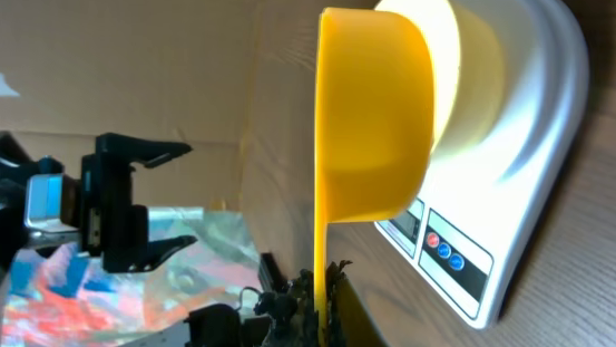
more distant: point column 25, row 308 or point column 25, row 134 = point column 25, row 308
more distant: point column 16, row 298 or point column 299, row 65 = point column 16, row 298
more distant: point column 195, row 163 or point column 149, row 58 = point column 195, row 163
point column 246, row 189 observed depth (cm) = 100.5
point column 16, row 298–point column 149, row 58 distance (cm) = 77.6
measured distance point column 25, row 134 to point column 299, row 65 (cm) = 69.9
